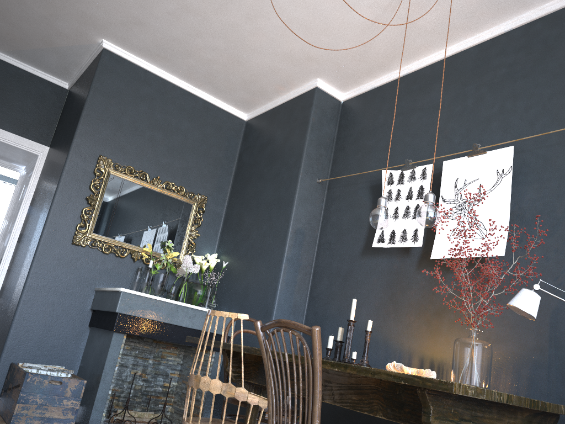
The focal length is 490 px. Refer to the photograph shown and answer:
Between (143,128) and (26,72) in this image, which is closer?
(143,128)

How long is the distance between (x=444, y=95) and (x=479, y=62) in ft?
0.96

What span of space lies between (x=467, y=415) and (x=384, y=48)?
2753 mm

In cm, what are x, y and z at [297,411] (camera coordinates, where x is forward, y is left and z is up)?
(271, -8, -106)

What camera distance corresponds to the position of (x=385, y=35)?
346cm

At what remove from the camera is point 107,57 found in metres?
4.21

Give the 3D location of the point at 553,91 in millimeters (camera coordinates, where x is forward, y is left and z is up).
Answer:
(2749, -1521, 721)

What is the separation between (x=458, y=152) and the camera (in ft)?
10.3

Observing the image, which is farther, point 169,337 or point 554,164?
point 169,337

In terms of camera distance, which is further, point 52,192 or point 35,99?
point 35,99

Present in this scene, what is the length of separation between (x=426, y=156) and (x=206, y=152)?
2.20 metres

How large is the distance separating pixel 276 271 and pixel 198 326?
74 centimetres

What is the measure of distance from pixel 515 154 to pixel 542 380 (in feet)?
4.08

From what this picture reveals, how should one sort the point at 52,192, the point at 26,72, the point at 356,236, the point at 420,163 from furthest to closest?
the point at 26,72 > the point at 52,192 > the point at 356,236 > the point at 420,163

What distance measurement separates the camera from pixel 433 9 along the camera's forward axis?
314 centimetres

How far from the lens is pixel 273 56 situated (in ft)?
13.0

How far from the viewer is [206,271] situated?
456cm

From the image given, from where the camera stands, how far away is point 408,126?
11.7 ft

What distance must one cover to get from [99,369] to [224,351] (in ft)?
4.75

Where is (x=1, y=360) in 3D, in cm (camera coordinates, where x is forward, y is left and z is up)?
(350, 200, -100)

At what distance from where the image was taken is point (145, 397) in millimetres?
4049

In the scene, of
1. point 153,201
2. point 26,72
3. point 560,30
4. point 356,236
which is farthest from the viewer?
point 26,72

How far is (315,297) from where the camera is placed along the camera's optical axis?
3.78 metres
